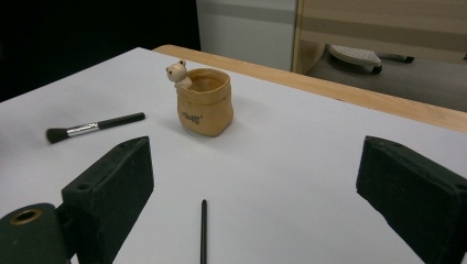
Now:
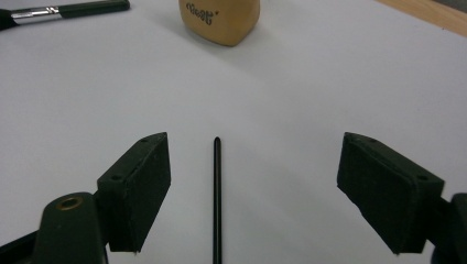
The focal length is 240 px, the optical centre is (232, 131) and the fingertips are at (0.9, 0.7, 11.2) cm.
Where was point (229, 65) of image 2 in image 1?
[214, 149]
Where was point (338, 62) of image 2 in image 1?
[295, 138]
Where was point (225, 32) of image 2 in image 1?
[208, 127]
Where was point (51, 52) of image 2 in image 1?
[89, 152]
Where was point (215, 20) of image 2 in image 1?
[201, 121]
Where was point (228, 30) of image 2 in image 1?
[210, 126]
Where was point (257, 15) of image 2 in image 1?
[231, 115]
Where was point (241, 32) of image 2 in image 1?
[221, 126]
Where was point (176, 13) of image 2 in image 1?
[176, 119]
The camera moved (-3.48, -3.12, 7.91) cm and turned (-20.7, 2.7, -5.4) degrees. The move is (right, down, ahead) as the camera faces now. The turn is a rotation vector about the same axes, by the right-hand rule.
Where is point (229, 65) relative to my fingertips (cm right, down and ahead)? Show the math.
Match in image 1: (214, 149)
Lens distortion: small
Corrected for the turn = (214, 149) rotated by (20.7, -2.7, 5.4) degrees = (204, 58)
Disparity in x = 204 − 229 = -25 px
Pixels from centre = 204 − 232 = -28 px
Depth = (focal length × move right − pixels from centre × move ahead) / disparity = (240 × (-3.48) − (-28) × 7.91) / (-25) = (-835.2 − (-221.48)) / (-25) = -613.72 / (-25) = 24.5 cm
Right of the camera = (x − centre x) × depth / focal length = (229 − 232) × 24.5 / 240 = -0.3 cm
Down from the camera = (y − centre y) × depth / focal length = (65 − 131) × 24.5 / 240 = -6.7 cm
From the fingertips = (right, down, depth) − fingertips = (-0.3, -6.7, 24.5) − (0.9, 0.7, 11.2) = (-1.2, -7.4, 13.3) cm
Between the fingers? no
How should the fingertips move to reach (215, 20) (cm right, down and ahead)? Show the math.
Match in image 1: (201, 121)
Lens distortion: small
Corrected for the turn = (201, 121) rotated by (20.7, -2.7, 5.4) degrees = (192, 24)
Disparity in x = 192 − 215 = -23 px
Pixels from centre = 192 − 232 = -40 px
Depth = (focal length × move right − pixels from centre × move ahead) / disparity = (240 × (-3.48) − (-40) × 7.91) / (-23) = (-835.2 − (-316.4)) / (-23) = -518.8 / (-23) = 22.6 cm
Right of the camera ≈ -1.7 cm
Down from the camera ≈ -10.6 cm
From the fingertips = (right, down, depth) − fingertips = (-1.7, -10.6, 22.6) − (0.9, 0.7, 11.2) = (-2.6, -11.3, 11.4) cm
Between the fingers? no
